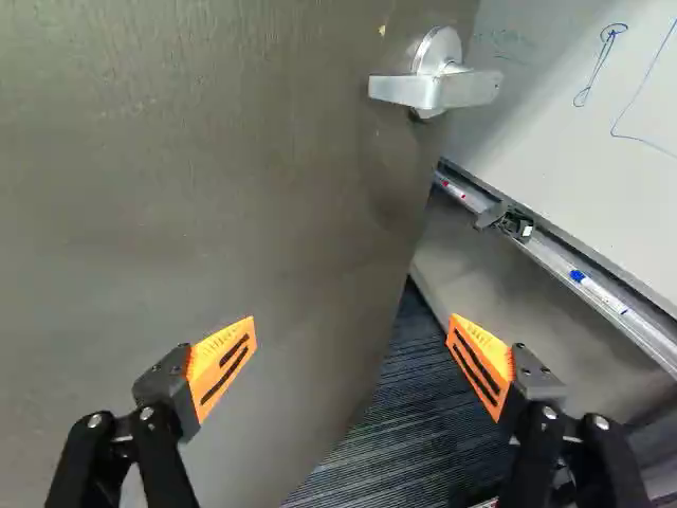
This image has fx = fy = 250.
Q1. hey which is further back, the whiteboard at <572, 137> or the ajar door at <222, 201>
A1. Of the two, the whiteboard at <572, 137> and the ajar door at <222, 201>, the farther is the whiteboard.

Q2. Quick one: the point at <158, 254> nearer the lens than the point at <582, 227>? Yes or no?
A2. yes

Q3. Now determine: the point at <254, 463> or the point at <150, 431>, which is farther from the camera?
A3. Comparing how far the point at <254, 463> and the point at <150, 431> are from the camera, the farther is the point at <254, 463>.

Q4. Which is more close to camera, the point at <569, 324> or the point at <263, 191>?
A4. Between the point at <569, 324> and the point at <263, 191>, the one that comes first in depth is the point at <263, 191>.

